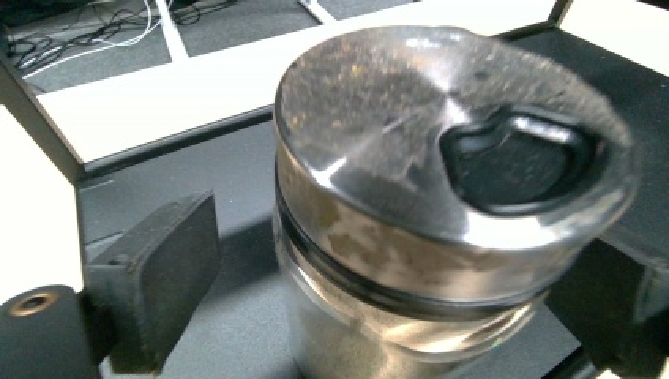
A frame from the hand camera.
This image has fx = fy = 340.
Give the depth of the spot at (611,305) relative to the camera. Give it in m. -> 0.065
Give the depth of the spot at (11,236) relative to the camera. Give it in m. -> 0.178
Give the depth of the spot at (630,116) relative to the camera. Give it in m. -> 0.227
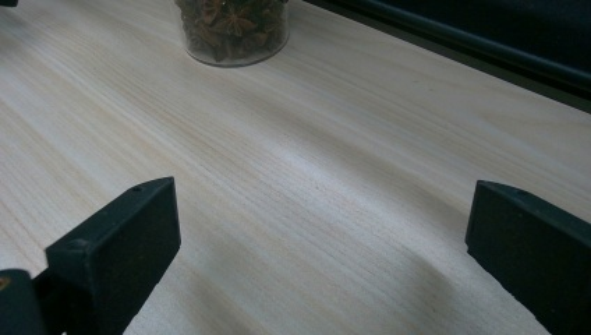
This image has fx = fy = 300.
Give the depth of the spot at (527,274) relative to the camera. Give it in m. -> 0.069
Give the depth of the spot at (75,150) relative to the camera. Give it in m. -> 0.136
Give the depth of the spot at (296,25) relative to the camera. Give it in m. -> 0.190
